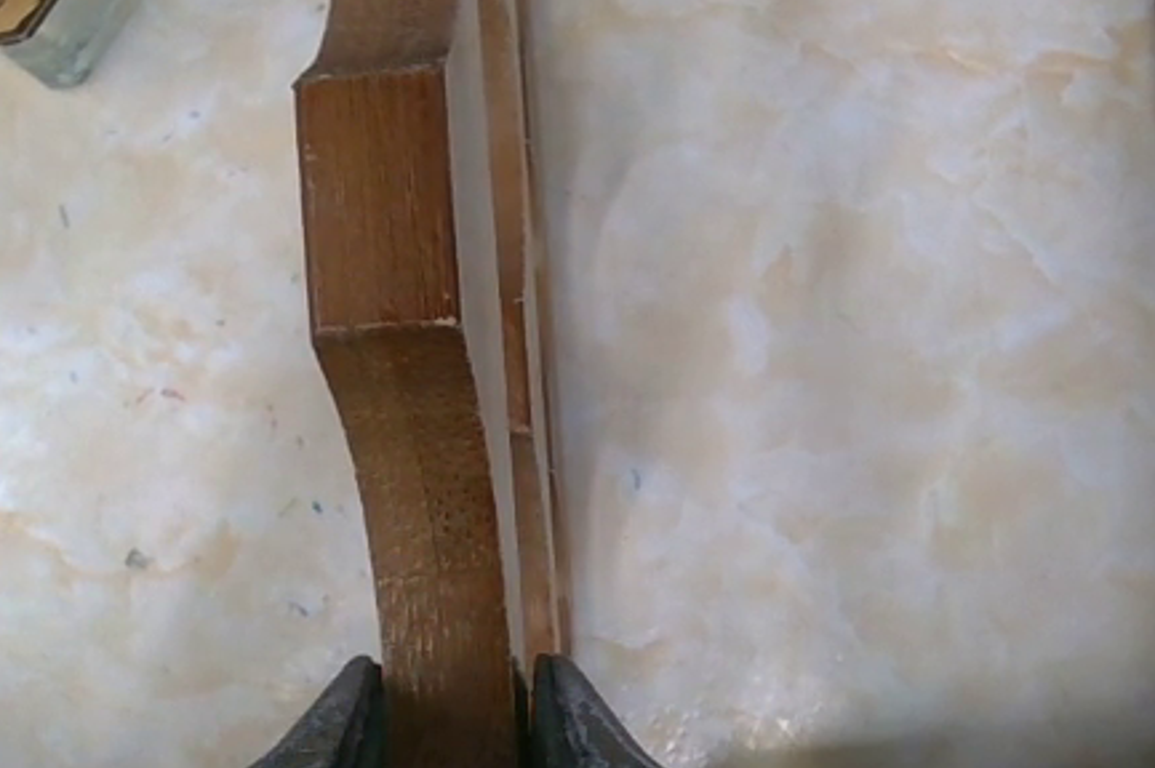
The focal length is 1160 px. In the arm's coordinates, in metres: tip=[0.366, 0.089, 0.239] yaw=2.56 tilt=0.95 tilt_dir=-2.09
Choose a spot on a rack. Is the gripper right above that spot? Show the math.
Rack: pixel (390, 220)
Going straight down, the gripper lands at: (463, 679)
Offset right in the image ≈ -0.002 m
Offset up in the image ≈ 0.047 m
Image right, in the arm's axes = (cos(yaw), sin(yaw)) = (cos(2.56), sin(2.56)) = (-0.836, 0.549)
Image up, in the arm's axes = (-sin(yaw), cos(yaw)) = (-0.549, -0.836)
Move = offset right · image right + offset up · image up = -0.002 · (-0.836, 0.549) + 0.047 · (-0.549, -0.836) = (-0.024, -0.040) m
Goal = tip + move = (0.366, 0.089) + (-0.024, -0.040) = (0.342, 0.049) m
Distance to move = √((-0.024)² + (-0.040)²) = 0.047 m
Lined up (within 0.02 m)? 0.047 ≥ 0.02, so no
